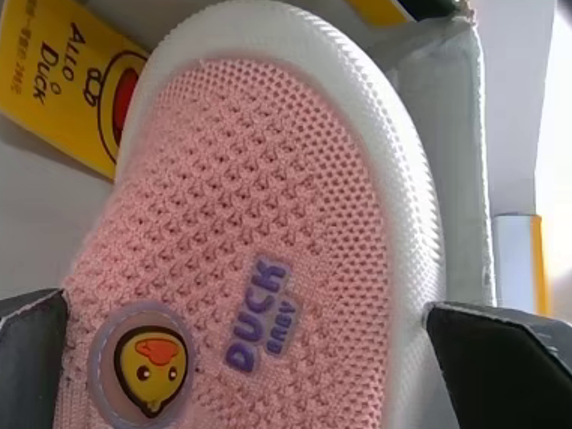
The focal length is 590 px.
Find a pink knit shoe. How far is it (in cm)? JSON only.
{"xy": [249, 287], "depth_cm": 10.5}
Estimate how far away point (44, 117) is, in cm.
13.1
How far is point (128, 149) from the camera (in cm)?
13.1
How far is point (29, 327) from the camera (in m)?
0.085
